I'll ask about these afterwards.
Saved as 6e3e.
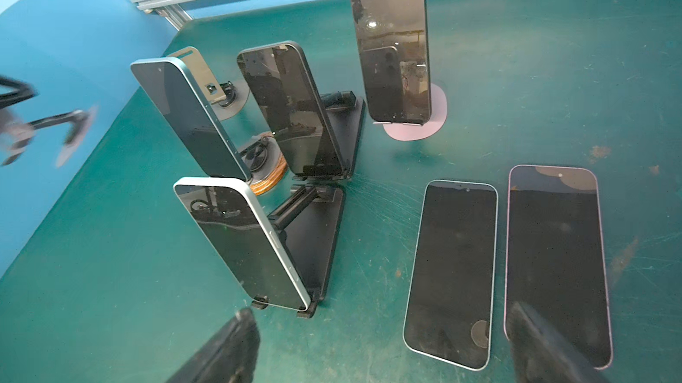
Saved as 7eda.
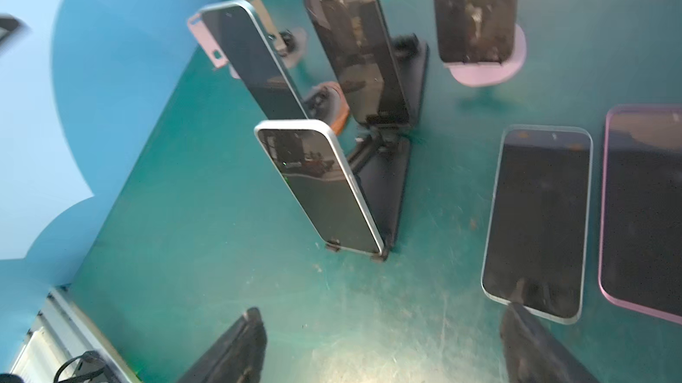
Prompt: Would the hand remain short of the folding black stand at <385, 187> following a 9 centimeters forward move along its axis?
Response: yes

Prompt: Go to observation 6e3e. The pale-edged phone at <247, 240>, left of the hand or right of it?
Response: left

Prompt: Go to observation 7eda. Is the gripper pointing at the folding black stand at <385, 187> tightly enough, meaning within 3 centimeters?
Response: no

